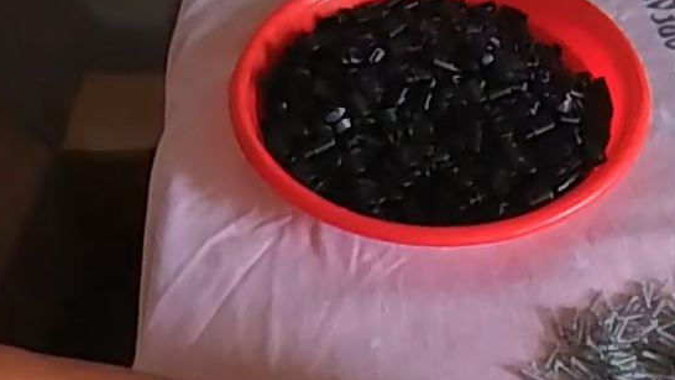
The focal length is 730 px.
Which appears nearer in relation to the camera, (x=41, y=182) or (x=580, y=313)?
(x=580, y=313)

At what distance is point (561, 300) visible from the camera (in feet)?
1.23

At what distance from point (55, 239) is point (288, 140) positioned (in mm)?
567

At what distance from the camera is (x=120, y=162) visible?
2.858ft

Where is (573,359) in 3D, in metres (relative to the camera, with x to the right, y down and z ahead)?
(0.116, 0.084, 0.351)

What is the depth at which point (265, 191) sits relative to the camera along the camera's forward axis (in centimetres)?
43.9

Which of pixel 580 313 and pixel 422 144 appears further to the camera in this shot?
pixel 422 144

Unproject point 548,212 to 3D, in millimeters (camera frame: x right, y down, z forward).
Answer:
(113, 12, 381)

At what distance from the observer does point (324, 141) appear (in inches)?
16.80

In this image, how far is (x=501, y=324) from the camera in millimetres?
371

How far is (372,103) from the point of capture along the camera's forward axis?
43.2 cm

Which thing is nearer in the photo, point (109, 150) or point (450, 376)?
point (450, 376)

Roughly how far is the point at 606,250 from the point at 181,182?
0.25 metres

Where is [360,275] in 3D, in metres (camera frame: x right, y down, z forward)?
(0.013, 0.046, 0.397)

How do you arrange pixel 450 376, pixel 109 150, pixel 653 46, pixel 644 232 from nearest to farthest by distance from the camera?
1. pixel 450 376
2. pixel 644 232
3. pixel 653 46
4. pixel 109 150

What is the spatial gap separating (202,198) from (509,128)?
0.19 metres

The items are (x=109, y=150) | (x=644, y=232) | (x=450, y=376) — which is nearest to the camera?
(x=450, y=376)

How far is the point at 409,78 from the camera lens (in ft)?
1.43

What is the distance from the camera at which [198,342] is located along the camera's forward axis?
0.38m

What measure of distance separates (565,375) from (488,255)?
76mm

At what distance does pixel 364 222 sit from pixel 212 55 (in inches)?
7.59

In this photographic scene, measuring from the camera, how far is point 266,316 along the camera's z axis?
0.39 meters

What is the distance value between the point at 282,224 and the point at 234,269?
0.04 metres
